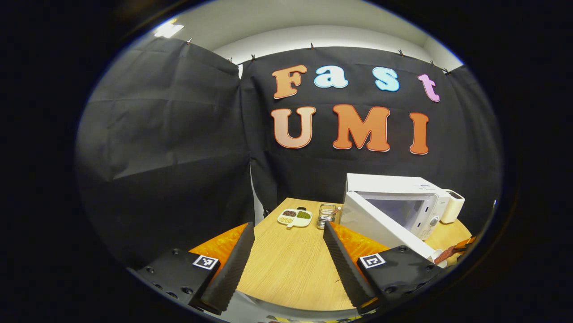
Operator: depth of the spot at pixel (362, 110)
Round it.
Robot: 29 inches.
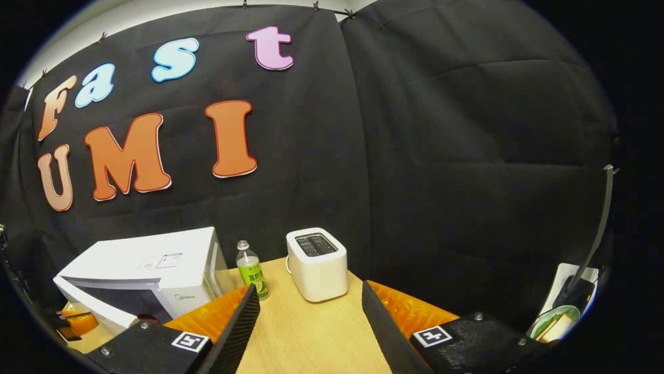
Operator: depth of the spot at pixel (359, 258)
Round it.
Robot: 42 inches.
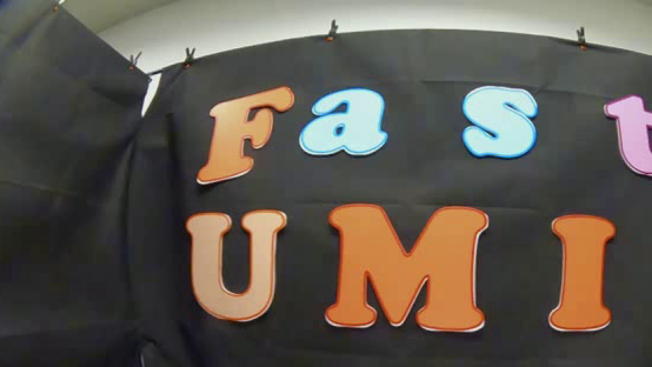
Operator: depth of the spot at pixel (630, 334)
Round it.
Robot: 24 inches.
